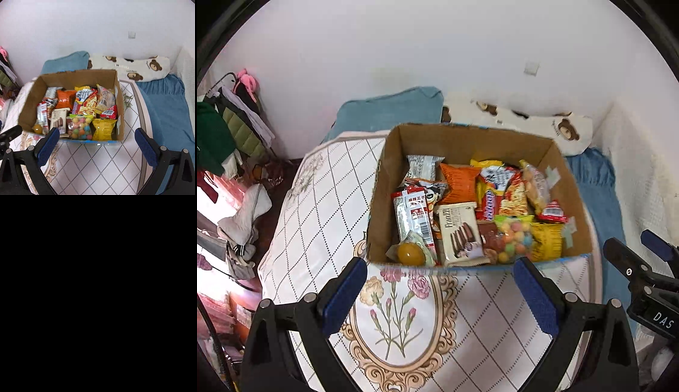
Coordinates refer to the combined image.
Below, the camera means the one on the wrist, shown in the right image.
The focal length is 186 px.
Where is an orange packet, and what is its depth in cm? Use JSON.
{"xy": [459, 184], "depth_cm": 32.1}
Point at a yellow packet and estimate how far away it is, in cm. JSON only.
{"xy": [548, 241], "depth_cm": 26.7}
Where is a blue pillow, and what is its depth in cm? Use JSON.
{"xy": [390, 112], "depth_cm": 95.4}
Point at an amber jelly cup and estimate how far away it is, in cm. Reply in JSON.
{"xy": [411, 253], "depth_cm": 26.2}
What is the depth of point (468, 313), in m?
0.26
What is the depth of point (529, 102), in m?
0.93
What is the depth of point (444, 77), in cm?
88.8
